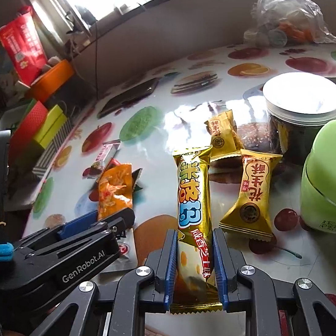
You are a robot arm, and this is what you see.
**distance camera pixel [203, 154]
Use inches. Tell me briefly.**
Pixel [203, 154] appears at a camera distance of 5.9in.

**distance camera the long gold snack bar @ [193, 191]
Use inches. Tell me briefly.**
The long gold snack bar @ [193, 191] appears at a camera distance of 4.9in.

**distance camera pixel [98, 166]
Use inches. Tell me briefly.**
Pixel [98, 166] appears at a camera distance of 10.3in.

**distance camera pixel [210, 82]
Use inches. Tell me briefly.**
Pixel [210, 82] appears at a camera distance of 12.1in.

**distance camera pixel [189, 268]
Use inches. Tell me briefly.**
Pixel [189, 268] appears at a camera distance of 3.7in.

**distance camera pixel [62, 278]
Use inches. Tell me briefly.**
Pixel [62, 278] appears at a camera distance of 3.0in.

